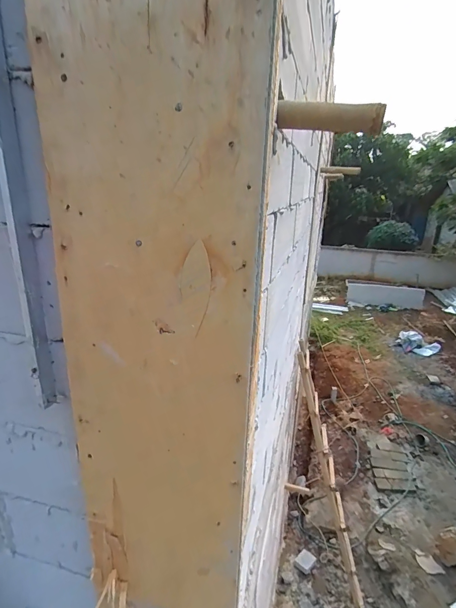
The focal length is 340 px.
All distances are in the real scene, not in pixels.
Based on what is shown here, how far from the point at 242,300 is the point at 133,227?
0.180 metres

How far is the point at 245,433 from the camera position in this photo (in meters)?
0.530

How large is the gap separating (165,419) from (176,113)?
441 mm

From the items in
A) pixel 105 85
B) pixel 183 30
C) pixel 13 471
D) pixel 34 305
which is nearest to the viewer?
pixel 183 30

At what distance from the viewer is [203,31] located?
1.263ft

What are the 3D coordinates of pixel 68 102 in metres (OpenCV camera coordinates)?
(-0.208, -0.262, 0.443)

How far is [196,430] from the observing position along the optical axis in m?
0.544

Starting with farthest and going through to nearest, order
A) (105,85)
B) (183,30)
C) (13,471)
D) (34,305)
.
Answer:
1. (13,471)
2. (34,305)
3. (105,85)
4. (183,30)

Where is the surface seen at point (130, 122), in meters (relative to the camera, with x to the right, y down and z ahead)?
(-0.124, -0.231, 0.434)

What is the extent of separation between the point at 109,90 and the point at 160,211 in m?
0.157

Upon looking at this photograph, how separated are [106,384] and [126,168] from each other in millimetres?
334

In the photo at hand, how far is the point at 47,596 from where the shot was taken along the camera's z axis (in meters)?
0.859

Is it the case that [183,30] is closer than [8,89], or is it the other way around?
[183,30]

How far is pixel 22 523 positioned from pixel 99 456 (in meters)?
0.374

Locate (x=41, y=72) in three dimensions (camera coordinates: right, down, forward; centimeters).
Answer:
(-24.1, -29.9, 44.0)

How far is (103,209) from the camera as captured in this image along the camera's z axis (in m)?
0.472

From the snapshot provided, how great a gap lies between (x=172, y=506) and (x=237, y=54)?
27.21 inches

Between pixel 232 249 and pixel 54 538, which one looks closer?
pixel 232 249

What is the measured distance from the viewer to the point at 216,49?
387mm

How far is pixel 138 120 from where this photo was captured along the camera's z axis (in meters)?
0.431

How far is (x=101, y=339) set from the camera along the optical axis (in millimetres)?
530

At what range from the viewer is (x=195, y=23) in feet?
1.250

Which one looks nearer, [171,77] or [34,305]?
[171,77]
